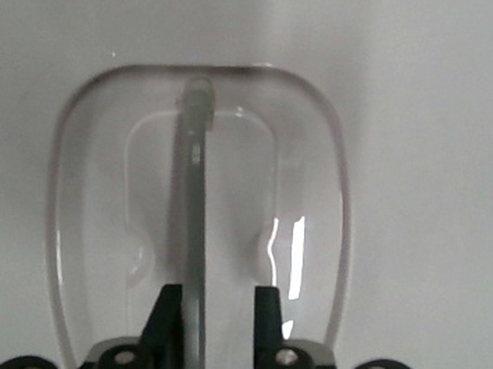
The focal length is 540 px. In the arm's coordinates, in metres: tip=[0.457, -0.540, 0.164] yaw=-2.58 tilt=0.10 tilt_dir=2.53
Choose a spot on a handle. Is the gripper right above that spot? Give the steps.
Handle: pixel (197, 211)
Going straight down, the gripper lands at: (220, 311)
Gap right in the image ≈ -0.005 m
Gap up in the image ≈ 0.036 m
Image right, in the arm's axes = (cos(yaw), sin(yaw)) = (cos(-2.58), sin(-2.58)) = (-0.846, -0.533)
Image up, in the arm's axes = (-sin(yaw), cos(yaw)) = (0.533, -0.846)
Move = gap right × image right + gap up × image up = -0.005 × (-0.846, -0.533) + 0.036 × (0.533, -0.846) = (0.023, -0.028) m
New position = tip + move = (0.457, -0.540) + (0.023, -0.028) = (0.480, -0.568) m
Length of the move = √(0.023² + (-0.028)²) = 0.036 m
Lined up (within 0.02 m)? 0.036 ≥ 0.02, so no
